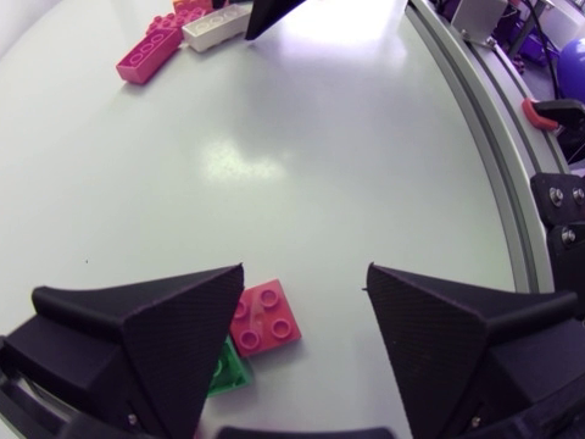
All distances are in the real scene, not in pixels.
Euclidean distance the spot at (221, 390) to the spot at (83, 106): 0.267 meters
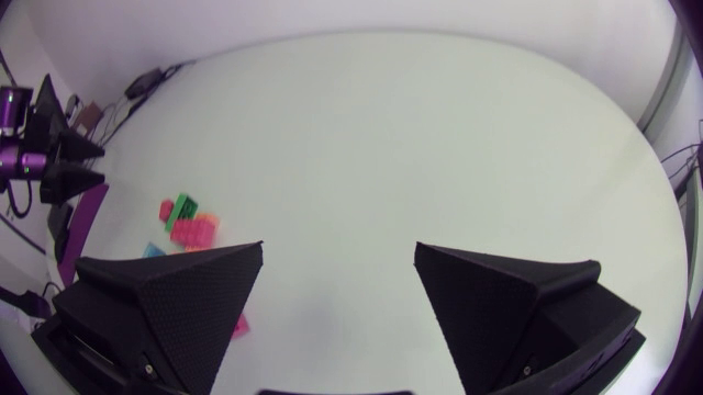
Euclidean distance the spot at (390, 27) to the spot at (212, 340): 0.685 meters
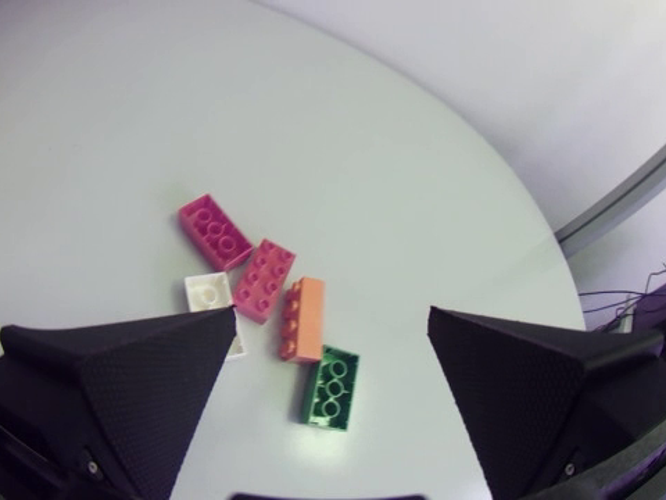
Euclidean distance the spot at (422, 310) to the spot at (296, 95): 0.331 meters
